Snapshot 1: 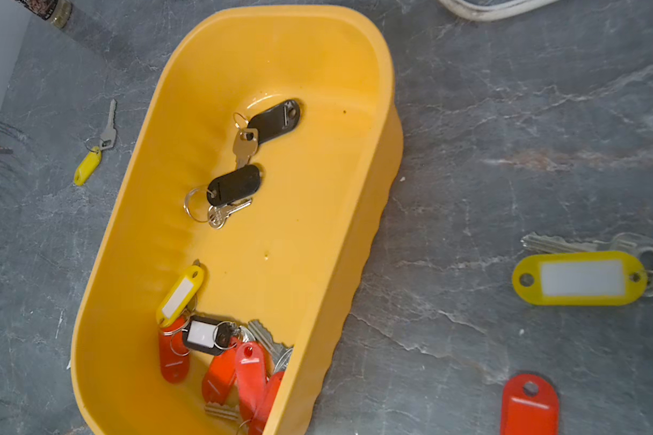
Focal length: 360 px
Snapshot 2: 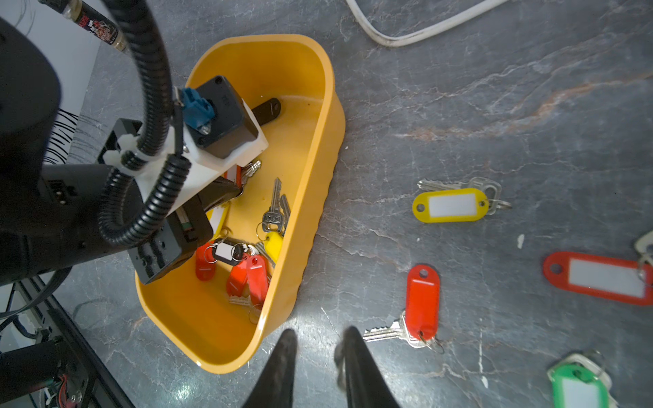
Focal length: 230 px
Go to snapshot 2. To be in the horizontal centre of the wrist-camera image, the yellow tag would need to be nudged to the left.
